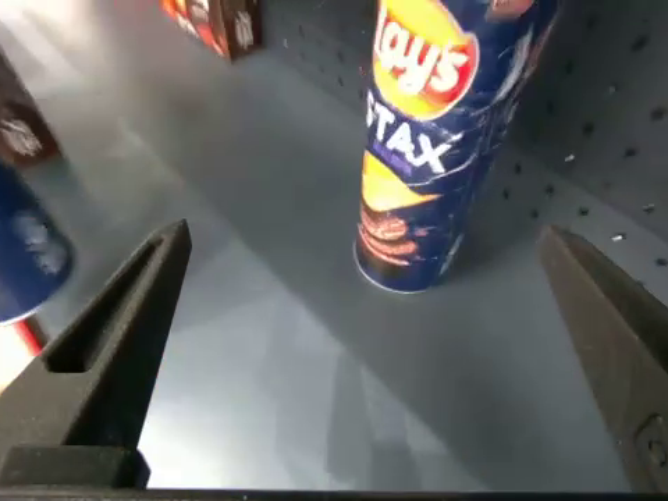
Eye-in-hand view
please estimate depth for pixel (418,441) Pixel (418,441) appears at a camera distance of 25.4cm.
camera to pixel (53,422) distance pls The camera sees pixel (53,422) at a depth of 6.6cm.
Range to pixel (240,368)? From the viewpoint of this photo, pixel (240,368) is 27.6cm away.
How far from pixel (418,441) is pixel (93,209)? Going straight from pixel (93,209) to pixel (418,441) covers 27.8cm.
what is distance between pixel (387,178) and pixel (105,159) Straight-line distance, pixel (387,178) to pixel (105,159): 26.1cm.
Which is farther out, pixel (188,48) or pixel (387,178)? Ranking pixel (188,48) and pixel (387,178) by depth, the farther comes out as pixel (188,48).
